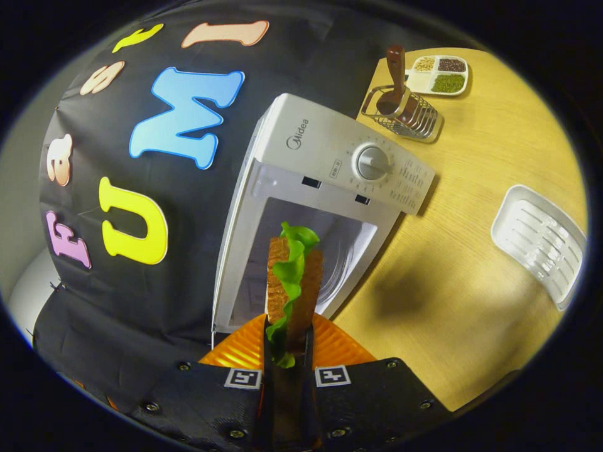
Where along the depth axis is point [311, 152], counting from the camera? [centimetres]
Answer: 16.8 centimetres
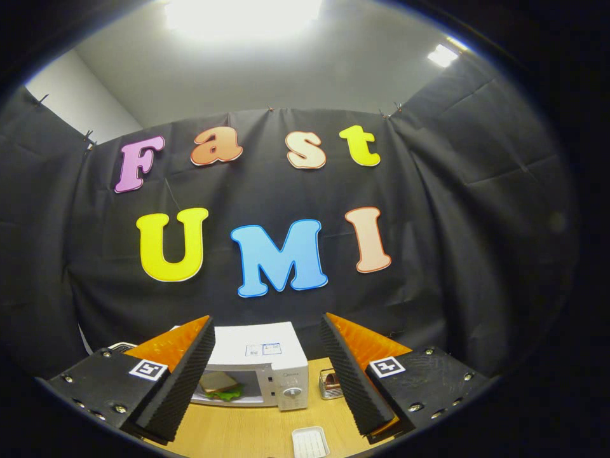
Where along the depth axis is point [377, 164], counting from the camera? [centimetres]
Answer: 92.4 centimetres
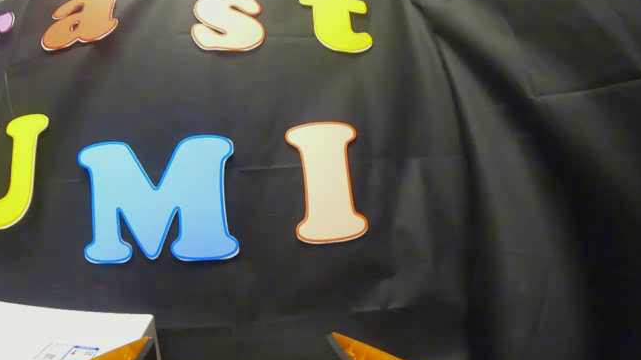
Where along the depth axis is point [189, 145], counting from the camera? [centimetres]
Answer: 63.7 centimetres
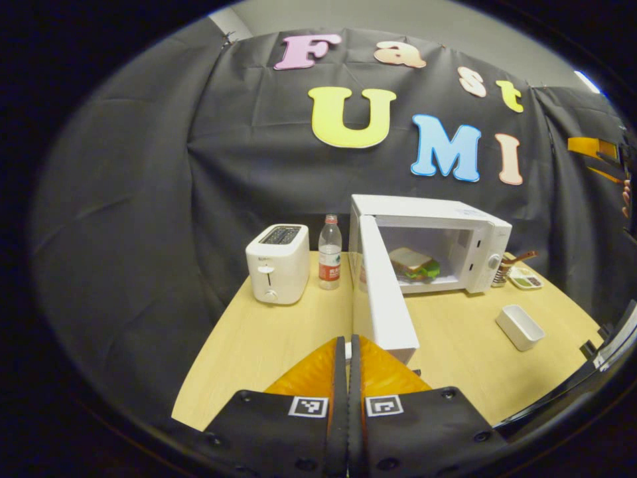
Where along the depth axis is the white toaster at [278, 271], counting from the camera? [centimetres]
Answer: 48.6 centimetres
